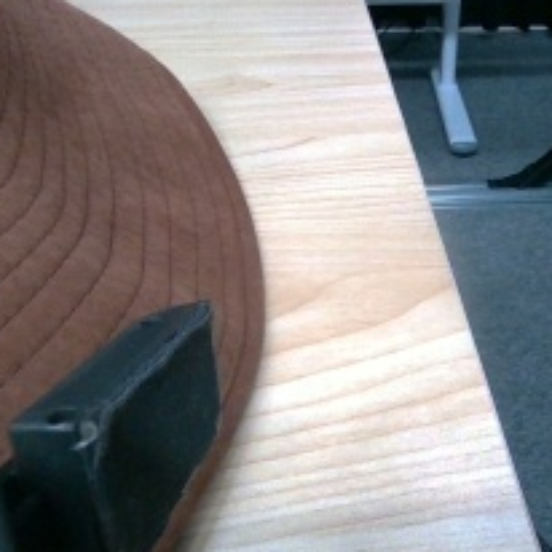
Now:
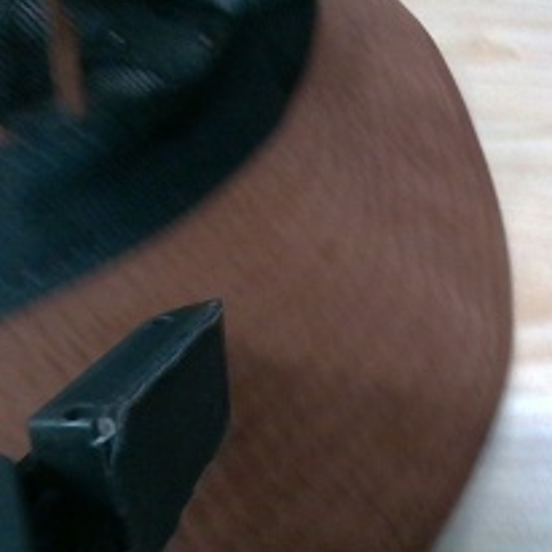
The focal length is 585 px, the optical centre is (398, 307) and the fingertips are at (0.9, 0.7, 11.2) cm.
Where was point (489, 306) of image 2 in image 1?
[234, 303]
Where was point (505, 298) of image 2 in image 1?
[255, 294]
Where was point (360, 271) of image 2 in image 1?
[49, 274]
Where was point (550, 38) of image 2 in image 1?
[302, 68]
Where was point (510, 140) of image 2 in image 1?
[265, 154]
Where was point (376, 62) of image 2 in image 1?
[93, 89]
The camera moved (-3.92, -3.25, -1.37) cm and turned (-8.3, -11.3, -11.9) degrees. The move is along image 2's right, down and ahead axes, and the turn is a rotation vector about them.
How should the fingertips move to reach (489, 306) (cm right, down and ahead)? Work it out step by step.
In image 1: (234, 303)
Lens distortion: small
Without the rotation = (234, 303) rotated by (8.3, 11.3, 11.9) degrees = (364, 198)
Parallax in x = 364 - 489 = -125 px
Pixels from centre = 364 - 398 = -34 px
Depth = (focal length * move right - pixels from centre * move ahead) / parallax = (585 * (-3.92) - (-34) * (-1.37)) / (-125) = (-2293.2 - 46.58) / (-125) = -2339.78 / (-125) = 18.7 cm
Right of the camera = (x - centre x) * depth / focal length = (489 - 398) * 18.7 / 585 = 2.9 cm
Down from the camera = (y - centre y) * depth / focal length = (306 - 307) * 18.7 / 585 = 0.0 cm
Offset = (right, down, depth) - fingertips = (2.9, 0.0, 18.7) - (0.9, 0.7, 11.2) = (2.0, -0.7, 7.5) cm
Between the fingers? no
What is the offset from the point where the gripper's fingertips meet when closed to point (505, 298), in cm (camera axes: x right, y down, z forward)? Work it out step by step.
In image 1: (255, 294)
Lens distortion: small
Without the rotation = (255, 294) rotated by (8.3, 11.3, 11.9) degrees = (386, 193)
Parallax in x = 386 - 505 = -119 px
Pixels from centre = 386 - 398 = -12 px
Depth = (focal length * move right - pixels from centre * move ahead) / parallax = (585 * (-3.92) - (-12) * (-1.37)) / (-119) = (-2293.2 - 16.44) / (-119) = -2309.64 / (-119) = 19.4 cm
Right of the camera = (x - centre x) * depth / focal length = (505 - 398) * 19.4 / 585 = 3.5 cm
Down from the camera = (y - centre y) * depth / focal length = (298 - 307) * 19.4 / 585 = -0.3 cm
Offset = (right, down, depth) - fingertips = (3.5, -0.3, 19.4) - (0.9, 0.7, 11.2) = (2.6, -1.0, 8.2) cm
Between the fingers? no
